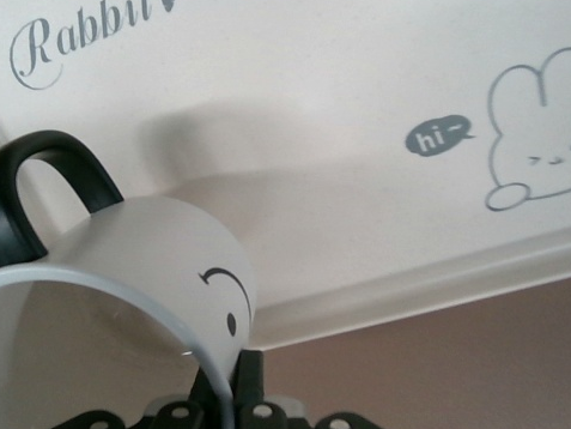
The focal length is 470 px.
Operator: What is the distance between the camera and the tray at (329, 118)? Measure in millimeters. Tell me briefly.
Robot: Looks like 205 millimeters.
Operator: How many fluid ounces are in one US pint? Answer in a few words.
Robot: 16 fluid ounces
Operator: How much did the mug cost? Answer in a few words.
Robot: Can't tell from the photo.
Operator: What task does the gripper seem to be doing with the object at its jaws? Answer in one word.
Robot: Grasping
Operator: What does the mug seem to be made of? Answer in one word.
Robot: Ceramic
Operator: Determine the distance from the cup at (115, 321) to the tray at (329, 118). Measure in millimeters. Tell me briefly.
Robot: Best guess: 135 millimeters.
Operator: Which sits in front relative to the camera, the cup at (115, 321) or the point at (538, 400)? Answer in a sentence.
Robot: The closer one is the cup at (115, 321).
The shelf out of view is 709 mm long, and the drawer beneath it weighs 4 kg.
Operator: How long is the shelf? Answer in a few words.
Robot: 709 mm
